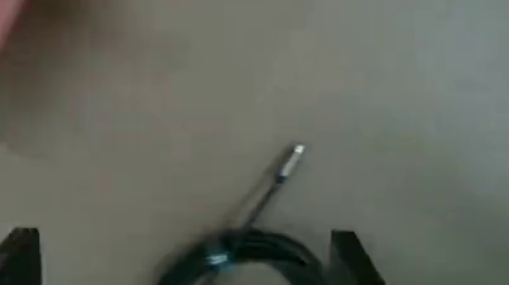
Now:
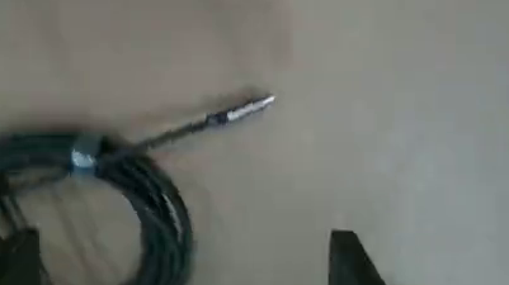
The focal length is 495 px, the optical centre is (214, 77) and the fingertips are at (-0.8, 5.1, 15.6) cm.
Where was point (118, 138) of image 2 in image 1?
[230, 230]
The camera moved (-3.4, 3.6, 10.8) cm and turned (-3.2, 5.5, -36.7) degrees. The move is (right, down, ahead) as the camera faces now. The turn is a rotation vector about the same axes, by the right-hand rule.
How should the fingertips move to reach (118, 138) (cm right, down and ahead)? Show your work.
In image 1: (230, 230)
Lens distortion: small
Corrected for the turn = (230, 230) rotated by (3.2, -5.5, 36.7) degrees = (100, 168)
Disparity in y = 168 - 138 = 30 px
Pixels from centre = 168 - 77 = 91 px
Depth = (focal length * move down - pixels from centre * move ahead) / disparity = (495 * 3.6 - 91 * 10.8) / 30 = (1782 - 982.8) / 30 = 799.2 / 30 = 26.6 cm
Right of the camera = (x - centre x) * depth / focal length = (118 - 214) * 26.6 / 495 = -5.2 cm
Down from the camera = (y - centre y) * depth / focal length = (138 - 77) * 26.6 / 495 = 3.3 cm
Offset = (right, down, depth) - fingertips = (-5.2, 3.3, 26.6) - (-0.8, 5.1, 15.6) = (-4.4, -1.8, 11.0) cm
Between the fingers? no
